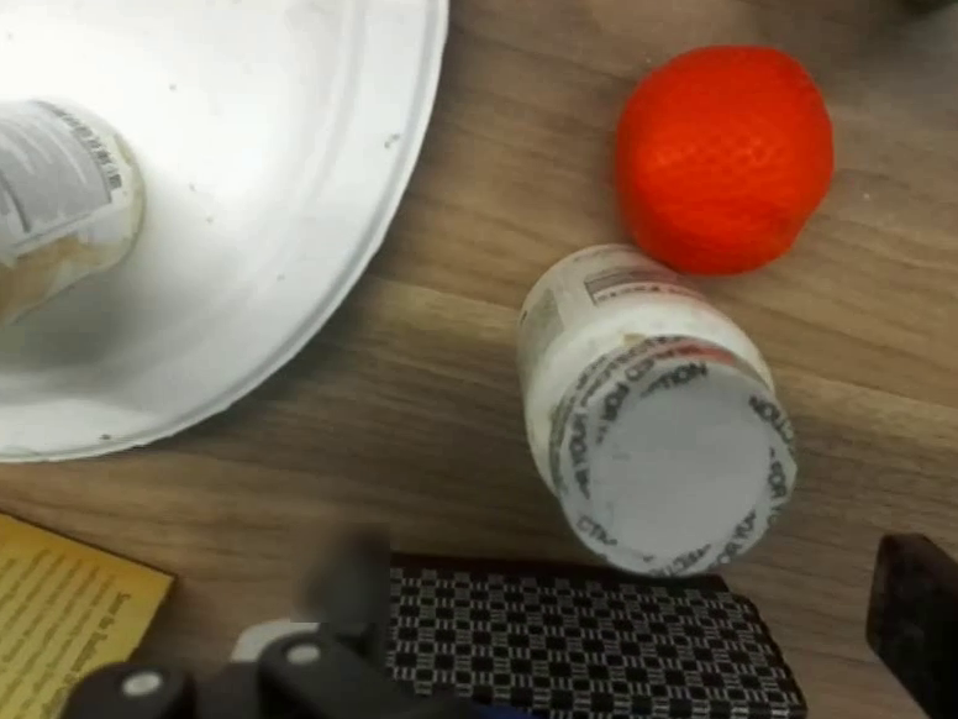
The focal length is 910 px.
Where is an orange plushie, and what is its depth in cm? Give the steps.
Position in the image: (724, 158)
Opposite edges: (724, 46), (724, 274)
Size in pixels = 274 - 46 = 228 px
True size: about 4.4 cm
Distance = focal length * true size / size in pixels = 910 * 4.4 / 228 = 17.6 cm
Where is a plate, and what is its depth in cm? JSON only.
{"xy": [262, 236], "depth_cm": 20.7}
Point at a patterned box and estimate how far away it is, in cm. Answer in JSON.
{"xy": [582, 651], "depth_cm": 20.8}
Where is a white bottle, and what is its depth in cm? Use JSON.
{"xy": [657, 421], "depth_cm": 13.8}
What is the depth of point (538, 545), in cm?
24.9
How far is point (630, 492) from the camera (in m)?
0.142
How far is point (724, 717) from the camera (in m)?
0.197
